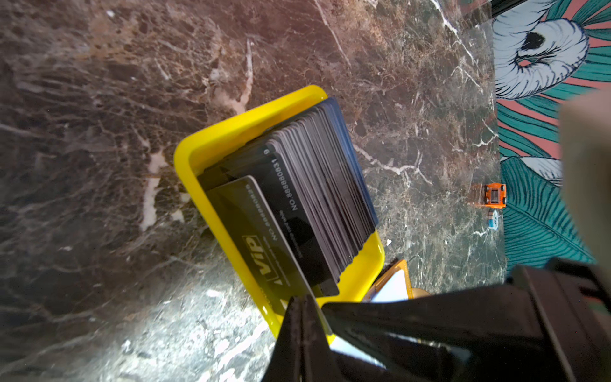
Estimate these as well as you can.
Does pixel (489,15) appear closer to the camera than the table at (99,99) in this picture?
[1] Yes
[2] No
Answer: [2] No
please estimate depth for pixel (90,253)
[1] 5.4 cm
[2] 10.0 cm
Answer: [2] 10.0 cm
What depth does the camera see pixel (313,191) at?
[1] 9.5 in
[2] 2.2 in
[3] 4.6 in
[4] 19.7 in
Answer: [3] 4.6 in
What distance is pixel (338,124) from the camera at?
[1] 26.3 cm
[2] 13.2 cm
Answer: [2] 13.2 cm
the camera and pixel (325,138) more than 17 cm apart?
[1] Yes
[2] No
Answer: [2] No
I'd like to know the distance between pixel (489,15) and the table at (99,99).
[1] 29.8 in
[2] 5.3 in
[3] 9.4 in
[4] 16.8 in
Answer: [1] 29.8 in
